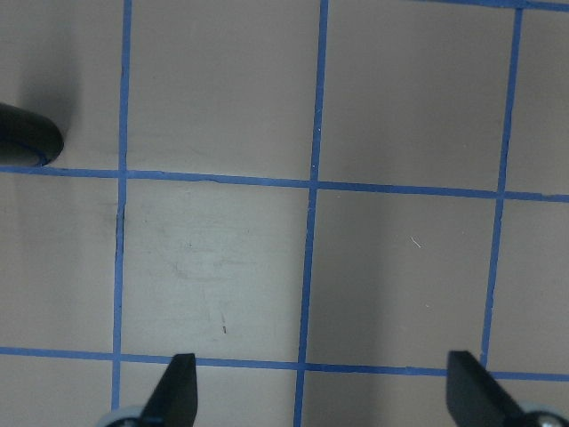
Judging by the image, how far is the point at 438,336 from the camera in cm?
53.9

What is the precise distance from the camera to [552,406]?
0.549 m

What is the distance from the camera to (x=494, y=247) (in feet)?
1.746

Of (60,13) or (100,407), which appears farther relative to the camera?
(100,407)

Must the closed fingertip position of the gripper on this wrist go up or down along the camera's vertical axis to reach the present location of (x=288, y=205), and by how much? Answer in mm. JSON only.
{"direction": "up", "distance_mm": 68}

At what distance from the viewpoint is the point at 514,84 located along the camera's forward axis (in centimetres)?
51.8

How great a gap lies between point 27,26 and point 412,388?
0.670 metres

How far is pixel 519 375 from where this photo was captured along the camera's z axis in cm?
54.5

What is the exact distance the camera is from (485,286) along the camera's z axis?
0.536m

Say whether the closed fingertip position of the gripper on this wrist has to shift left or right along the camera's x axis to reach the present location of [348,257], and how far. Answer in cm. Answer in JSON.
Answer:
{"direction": "right", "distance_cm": 6.5}

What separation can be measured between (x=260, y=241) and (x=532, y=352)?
1.274ft

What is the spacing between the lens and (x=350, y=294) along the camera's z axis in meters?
0.533

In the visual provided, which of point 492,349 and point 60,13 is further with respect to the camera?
point 492,349

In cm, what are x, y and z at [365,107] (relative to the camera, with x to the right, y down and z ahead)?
(9.7, -13.2, 51.7)

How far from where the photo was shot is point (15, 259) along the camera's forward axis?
0.522 metres

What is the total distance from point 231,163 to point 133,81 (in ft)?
0.513

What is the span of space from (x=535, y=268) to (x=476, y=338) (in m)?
0.119

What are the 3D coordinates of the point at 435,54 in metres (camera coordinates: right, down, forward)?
(0.183, -0.197, 0.513)

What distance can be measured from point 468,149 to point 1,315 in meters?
0.634

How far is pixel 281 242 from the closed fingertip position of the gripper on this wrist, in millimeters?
368

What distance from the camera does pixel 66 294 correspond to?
526 mm

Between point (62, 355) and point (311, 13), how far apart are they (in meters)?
0.538

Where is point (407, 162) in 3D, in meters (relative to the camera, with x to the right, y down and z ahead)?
(0.151, -0.064, 0.523)

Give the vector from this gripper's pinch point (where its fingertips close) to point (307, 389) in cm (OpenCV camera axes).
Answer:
(1.3, 17.4, 38.0)
